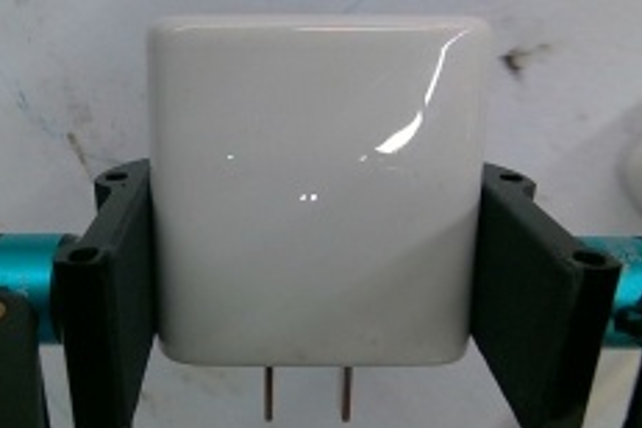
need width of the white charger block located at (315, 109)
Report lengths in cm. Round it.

5 cm

